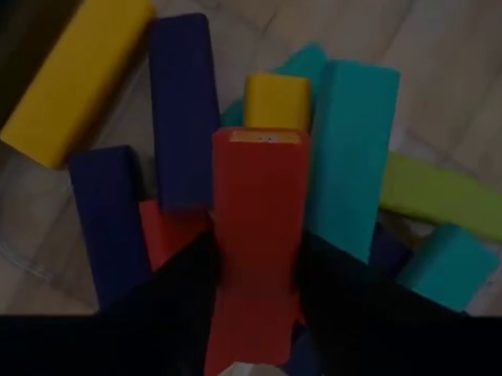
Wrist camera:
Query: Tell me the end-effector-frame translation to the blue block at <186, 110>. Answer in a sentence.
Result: Move 2.5 cm left, 4.2 cm up and 2.3 cm forward.
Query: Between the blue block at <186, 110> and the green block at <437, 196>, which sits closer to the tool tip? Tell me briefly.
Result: The nearer one: the blue block.
